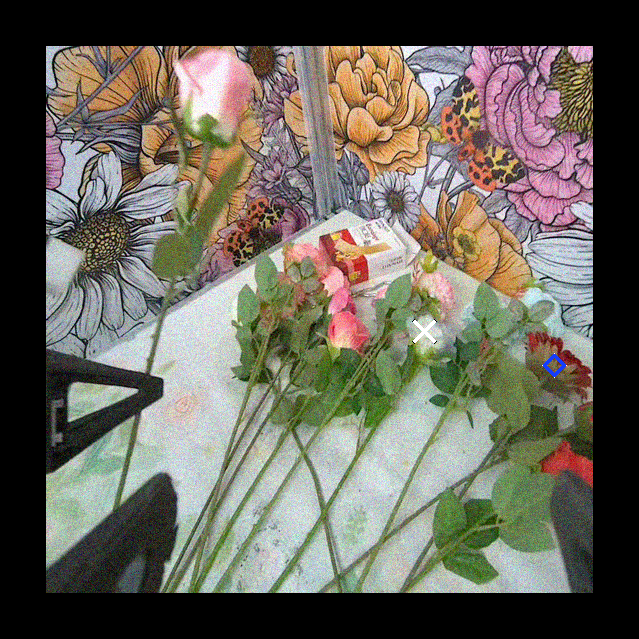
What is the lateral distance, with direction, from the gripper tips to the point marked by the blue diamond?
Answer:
Right: 23.0 cm.
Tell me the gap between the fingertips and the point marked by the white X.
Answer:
Approx. 42.1 cm.
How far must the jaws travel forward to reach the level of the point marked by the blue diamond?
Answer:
Approx. 29.7 cm.
